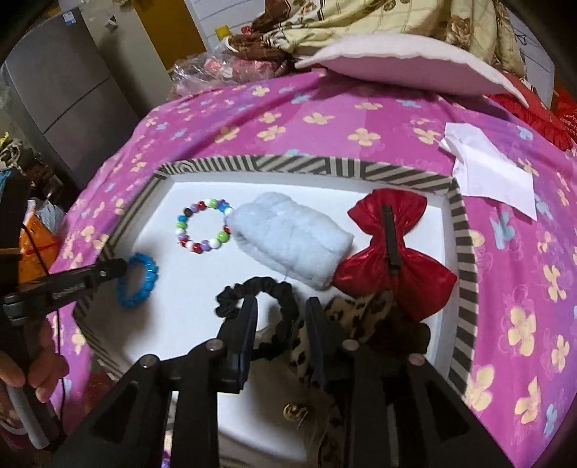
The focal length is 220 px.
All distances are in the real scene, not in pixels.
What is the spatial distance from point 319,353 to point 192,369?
0.151 feet

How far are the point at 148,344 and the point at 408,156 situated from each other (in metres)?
0.33

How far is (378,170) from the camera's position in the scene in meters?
0.16

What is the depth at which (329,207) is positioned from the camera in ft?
0.61

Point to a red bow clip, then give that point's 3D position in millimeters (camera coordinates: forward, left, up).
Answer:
(392, 248), at (130, -74, -1)

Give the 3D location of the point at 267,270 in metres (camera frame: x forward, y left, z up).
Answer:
(0.170, 0.008, -0.018)

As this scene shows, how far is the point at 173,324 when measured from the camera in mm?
166

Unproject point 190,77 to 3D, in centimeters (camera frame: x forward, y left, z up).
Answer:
(55.9, 30.6, 58.9)

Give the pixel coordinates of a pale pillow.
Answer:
(396, 61)

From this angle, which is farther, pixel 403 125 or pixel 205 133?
pixel 205 133

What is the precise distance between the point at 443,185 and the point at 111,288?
35.5 centimetres

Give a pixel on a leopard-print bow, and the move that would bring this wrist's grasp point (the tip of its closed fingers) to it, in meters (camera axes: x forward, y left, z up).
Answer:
(360, 313), offset (-0.015, -0.045, -0.001)

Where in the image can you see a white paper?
[486, 169]

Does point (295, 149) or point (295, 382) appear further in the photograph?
point (295, 149)

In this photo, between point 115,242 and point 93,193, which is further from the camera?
point 93,193

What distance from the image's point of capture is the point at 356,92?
31.3 cm

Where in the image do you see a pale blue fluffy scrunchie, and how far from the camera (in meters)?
(288, 245), 0.134 meters

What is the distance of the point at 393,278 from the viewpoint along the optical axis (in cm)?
12.4

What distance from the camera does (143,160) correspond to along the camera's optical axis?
15.50 inches

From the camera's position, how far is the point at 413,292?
11.4 cm

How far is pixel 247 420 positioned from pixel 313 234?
132 mm

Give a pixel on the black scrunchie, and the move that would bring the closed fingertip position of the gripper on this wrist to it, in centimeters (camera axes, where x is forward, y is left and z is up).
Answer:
(260,288), offset (2.7, 1.4, 0.6)

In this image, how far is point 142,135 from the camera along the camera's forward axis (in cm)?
47.9
